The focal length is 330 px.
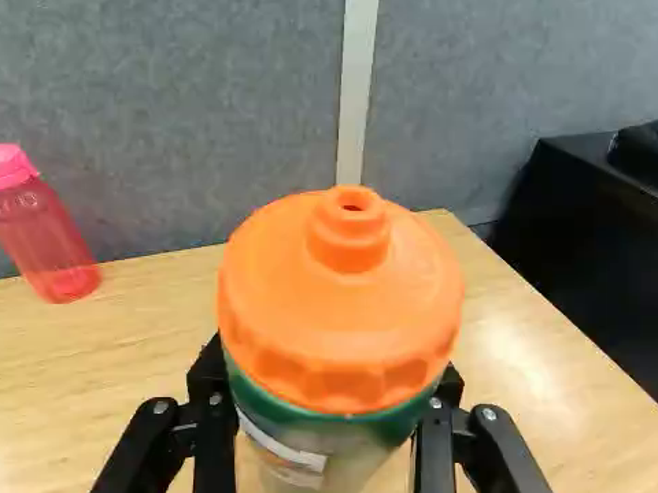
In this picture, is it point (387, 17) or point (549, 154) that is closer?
point (387, 17)

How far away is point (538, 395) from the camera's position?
1.008 feet

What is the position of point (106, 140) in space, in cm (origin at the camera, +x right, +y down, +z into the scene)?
(-26.2, -12.5, 38.1)

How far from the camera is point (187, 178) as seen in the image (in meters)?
0.438

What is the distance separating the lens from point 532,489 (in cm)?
9.2

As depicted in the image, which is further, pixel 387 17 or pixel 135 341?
pixel 387 17

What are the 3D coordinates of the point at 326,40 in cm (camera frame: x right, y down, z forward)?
(-0.3, -24.5, 39.8)

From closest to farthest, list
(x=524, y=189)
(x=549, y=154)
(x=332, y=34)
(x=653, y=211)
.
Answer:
1. (x=332, y=34)
2. (x=653, y=211)
3. (x=549, y=154)
4. (x=524, y=189)

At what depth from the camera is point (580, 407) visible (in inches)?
11.73

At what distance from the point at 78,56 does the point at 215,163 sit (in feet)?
0.560

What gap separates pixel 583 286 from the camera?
1.810ft

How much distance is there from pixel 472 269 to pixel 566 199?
0.245 m

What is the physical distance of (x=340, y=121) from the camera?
0.460 metres

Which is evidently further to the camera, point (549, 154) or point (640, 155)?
point (549, 154)

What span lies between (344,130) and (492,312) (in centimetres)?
31.0

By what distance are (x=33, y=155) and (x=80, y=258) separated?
127 mm

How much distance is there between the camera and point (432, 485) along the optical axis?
9.3 cm

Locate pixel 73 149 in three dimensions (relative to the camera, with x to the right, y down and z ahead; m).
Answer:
(-0.296, -0.112, 0.373)

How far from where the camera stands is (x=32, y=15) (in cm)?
29.9

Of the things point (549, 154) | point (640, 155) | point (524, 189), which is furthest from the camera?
point (524, 189)

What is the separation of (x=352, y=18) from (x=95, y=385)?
47.9 cm

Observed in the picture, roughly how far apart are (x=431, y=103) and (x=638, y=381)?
20.98 inches

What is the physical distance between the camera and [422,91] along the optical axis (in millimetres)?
475
